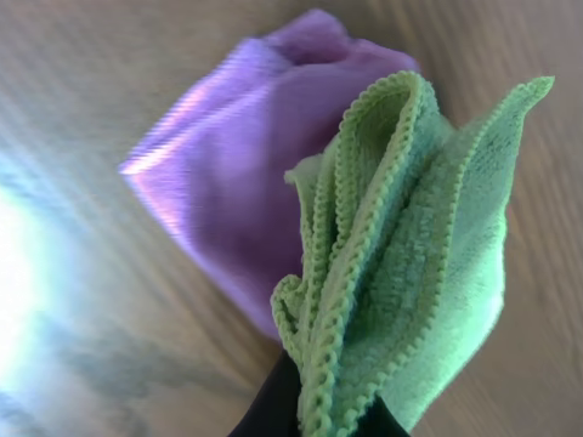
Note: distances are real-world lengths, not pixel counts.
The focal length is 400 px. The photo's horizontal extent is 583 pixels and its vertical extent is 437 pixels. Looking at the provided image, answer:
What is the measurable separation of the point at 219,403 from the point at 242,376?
0.69 inches

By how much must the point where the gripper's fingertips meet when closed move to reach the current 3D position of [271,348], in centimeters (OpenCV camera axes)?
(-1.4, 3.6, 11.7)

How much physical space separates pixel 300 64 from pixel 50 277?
5.46 inches

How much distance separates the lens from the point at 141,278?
18.3cm

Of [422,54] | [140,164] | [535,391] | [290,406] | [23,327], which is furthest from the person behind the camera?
[535,391]

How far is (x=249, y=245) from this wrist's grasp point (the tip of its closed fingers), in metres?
0.08

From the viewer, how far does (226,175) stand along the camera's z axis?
15.7 cm

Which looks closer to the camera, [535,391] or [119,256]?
[119,256]

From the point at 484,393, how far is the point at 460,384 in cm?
2.8

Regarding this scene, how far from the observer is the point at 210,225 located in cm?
15.8

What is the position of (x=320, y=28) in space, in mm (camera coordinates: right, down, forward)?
(13, -83, 171)

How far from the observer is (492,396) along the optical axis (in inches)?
11.23

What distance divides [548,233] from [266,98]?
0.24 meters

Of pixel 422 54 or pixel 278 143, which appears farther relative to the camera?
pixel 422 54

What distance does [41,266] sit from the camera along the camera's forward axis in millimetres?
169

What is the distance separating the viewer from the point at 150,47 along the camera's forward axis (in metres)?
0.17

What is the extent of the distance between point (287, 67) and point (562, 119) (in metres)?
0.22

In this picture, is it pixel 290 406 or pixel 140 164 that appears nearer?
pixel 290 406

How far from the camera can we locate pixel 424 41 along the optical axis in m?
0.22

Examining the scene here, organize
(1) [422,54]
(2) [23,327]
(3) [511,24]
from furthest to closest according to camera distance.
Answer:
(3) [511,24]
(1) [422,54]
(2) [23,327]

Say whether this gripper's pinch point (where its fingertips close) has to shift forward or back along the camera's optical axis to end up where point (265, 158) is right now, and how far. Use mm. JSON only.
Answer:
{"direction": "forward", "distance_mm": 67}

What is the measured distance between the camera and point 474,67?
0.23 meters

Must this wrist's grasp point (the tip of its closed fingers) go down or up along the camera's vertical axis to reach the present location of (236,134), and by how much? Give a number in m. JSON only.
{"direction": "up", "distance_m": 0.067}

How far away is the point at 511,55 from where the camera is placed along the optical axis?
9.63 inches

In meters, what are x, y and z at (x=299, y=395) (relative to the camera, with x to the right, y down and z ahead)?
(0.001, 0.030, 0.067)

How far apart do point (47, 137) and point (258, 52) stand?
0.299 feet

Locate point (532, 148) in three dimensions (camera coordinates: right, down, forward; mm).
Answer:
(166, -48, 263)
